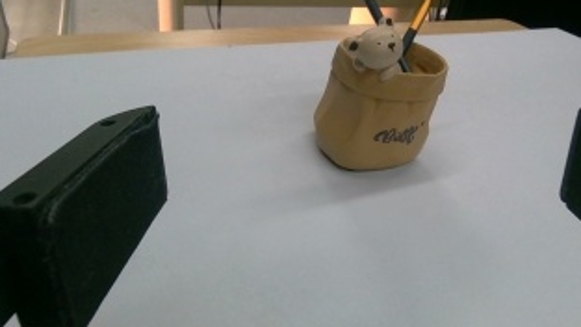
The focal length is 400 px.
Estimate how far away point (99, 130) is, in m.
0.080
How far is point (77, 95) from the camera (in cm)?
30.8
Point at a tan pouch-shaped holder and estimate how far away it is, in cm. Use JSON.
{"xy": [372, 117], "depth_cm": 25.8}
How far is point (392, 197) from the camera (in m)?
0.264
